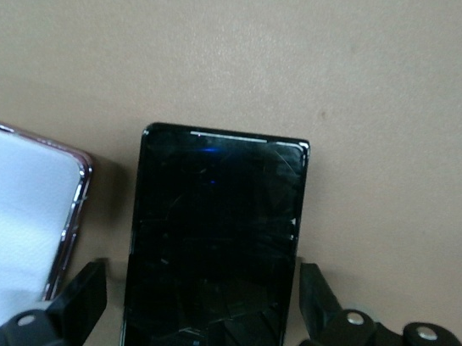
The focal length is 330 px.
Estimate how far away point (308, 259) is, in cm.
15.1
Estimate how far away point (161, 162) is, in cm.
13.2
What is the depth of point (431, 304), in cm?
15.3
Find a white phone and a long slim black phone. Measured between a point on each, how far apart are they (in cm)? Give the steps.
White phone: at (19, 184), depth ~ 12.9 cm
Long slim black phone: at (219, 193), depth ~ 13.3 cm
Difference across the image ~ 8.0 cm
Depth difference = 13.3 - 12.9 = 0.4 cm
Straight-line distance = sqrt(difference across the image**2 + depth difference**2) = sqrt(8.0**2 + 0.4**2) = 8.0 cm
